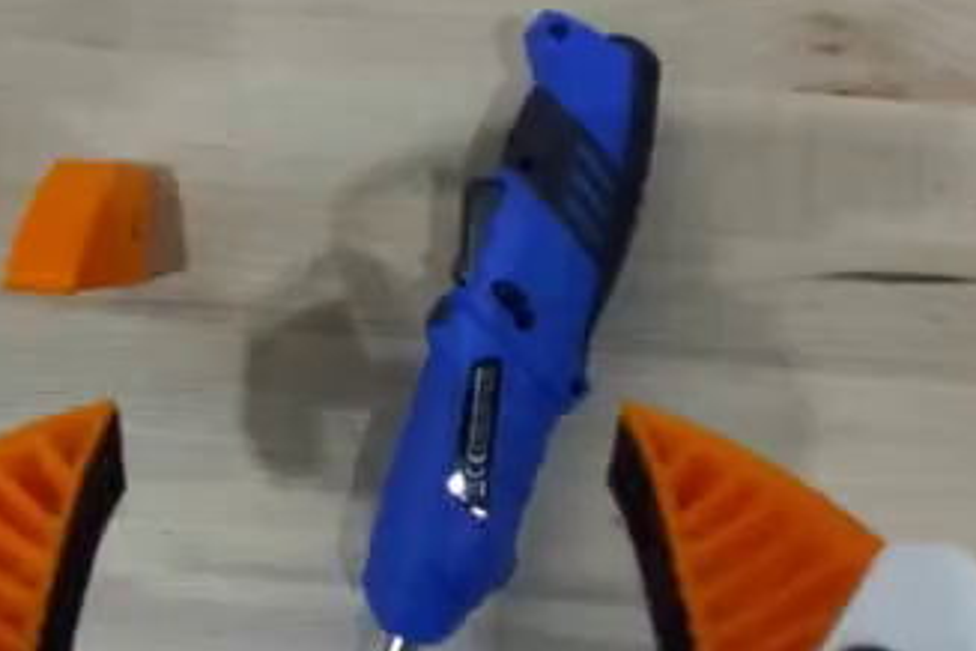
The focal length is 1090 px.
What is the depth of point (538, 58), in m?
0.340
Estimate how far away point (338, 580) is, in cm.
39.3
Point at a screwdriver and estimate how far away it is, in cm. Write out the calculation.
Pixel: (520, 329)
Edge pixels: (423, 340), (586, 389)
Apparent size = √((586 − 423)² + (389 − 340)²) = 170 px
Physical size ≈ 5.5 cm
Distance from the camera = focal length × physical size ÷ apparent size = 1090 × 5.5 ÷ 170 = 35.3 cm
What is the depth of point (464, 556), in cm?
34.6
